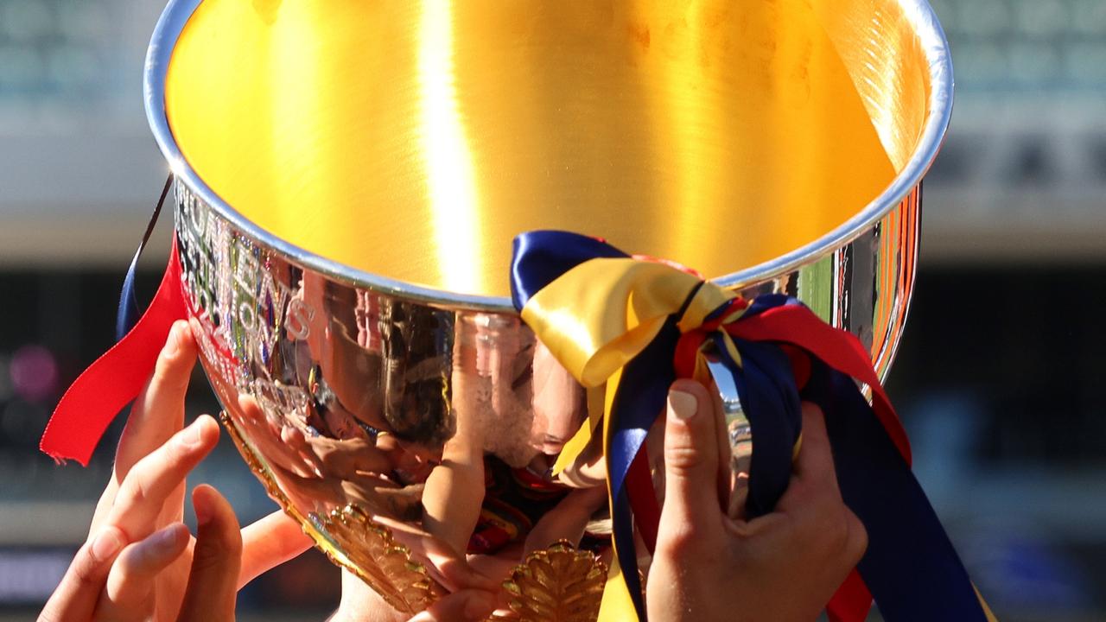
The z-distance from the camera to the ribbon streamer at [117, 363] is 50 inches.
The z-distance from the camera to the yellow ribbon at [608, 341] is 38 inches.
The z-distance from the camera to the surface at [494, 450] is 41 inches.
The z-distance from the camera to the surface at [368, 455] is 42 inches.
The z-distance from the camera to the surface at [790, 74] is 51 inches.
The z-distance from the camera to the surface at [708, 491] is 38 inches.
